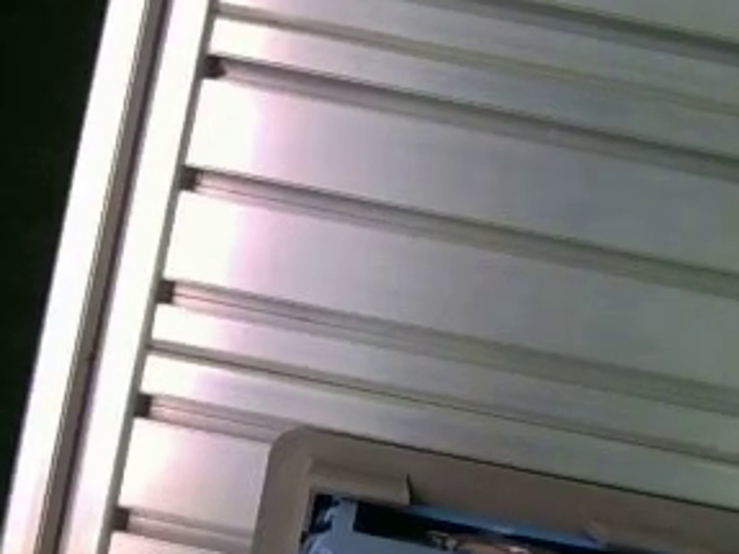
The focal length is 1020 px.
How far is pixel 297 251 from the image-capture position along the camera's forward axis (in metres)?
0.353

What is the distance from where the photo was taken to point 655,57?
35.6 centimetres

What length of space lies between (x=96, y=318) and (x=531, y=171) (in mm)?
159

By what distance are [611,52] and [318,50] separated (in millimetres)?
102

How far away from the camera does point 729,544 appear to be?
1.106 feet

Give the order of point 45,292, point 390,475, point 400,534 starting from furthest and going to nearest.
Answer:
point 45,292 > point 390,475 > point 400,534

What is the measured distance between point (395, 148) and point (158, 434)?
128 mm

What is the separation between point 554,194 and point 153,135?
0.458 feet

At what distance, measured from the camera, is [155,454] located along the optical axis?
1.141 feet

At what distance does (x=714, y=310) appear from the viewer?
34.9 cm

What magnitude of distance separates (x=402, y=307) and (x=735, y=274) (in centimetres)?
11.6

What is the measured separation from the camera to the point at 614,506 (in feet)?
1.114

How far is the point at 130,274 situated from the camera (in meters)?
0.352

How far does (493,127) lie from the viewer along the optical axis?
355 mm

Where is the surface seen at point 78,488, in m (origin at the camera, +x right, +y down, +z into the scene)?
(-0.100, 0.073, 0.347)

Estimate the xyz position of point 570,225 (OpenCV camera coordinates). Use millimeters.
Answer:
(69, -17, 352)

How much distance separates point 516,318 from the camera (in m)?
0.350

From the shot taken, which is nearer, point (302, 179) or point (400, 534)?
point (400, 534)

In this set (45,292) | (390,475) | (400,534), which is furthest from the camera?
(45,292)

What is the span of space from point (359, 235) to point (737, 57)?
0.145 m

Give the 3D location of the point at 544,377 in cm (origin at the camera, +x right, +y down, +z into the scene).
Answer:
(6.0, 3.5, 34.8)

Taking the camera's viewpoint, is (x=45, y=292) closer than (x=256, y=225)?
No
